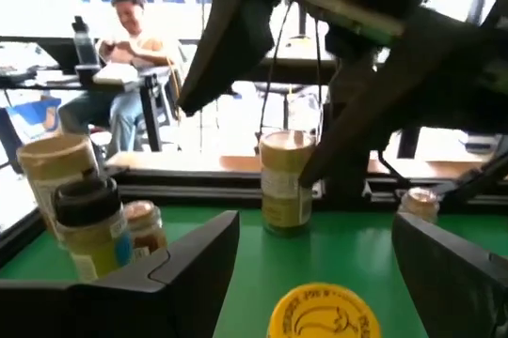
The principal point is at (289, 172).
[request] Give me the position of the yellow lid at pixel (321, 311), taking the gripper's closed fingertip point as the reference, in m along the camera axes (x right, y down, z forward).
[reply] (0.004, 0.045, 0.029)
